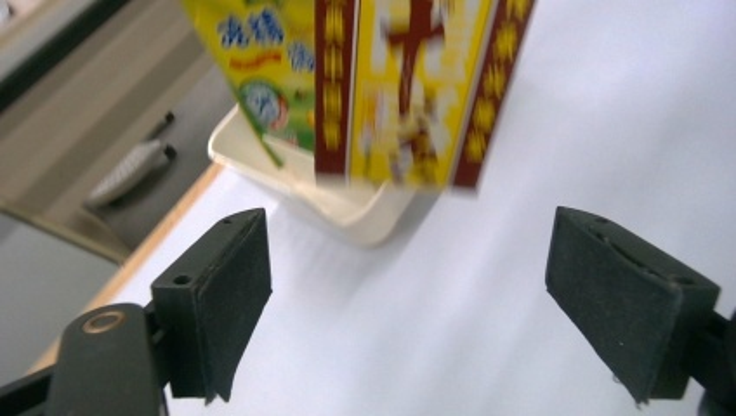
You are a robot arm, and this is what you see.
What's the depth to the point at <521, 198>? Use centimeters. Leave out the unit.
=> 26.3
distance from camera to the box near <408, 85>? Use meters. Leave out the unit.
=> 0.137
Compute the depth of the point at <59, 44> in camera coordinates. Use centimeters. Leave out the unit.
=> 79.5
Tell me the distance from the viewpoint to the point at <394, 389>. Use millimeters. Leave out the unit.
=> 229
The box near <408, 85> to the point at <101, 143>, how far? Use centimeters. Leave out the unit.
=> 138.6
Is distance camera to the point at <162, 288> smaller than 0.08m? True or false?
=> true
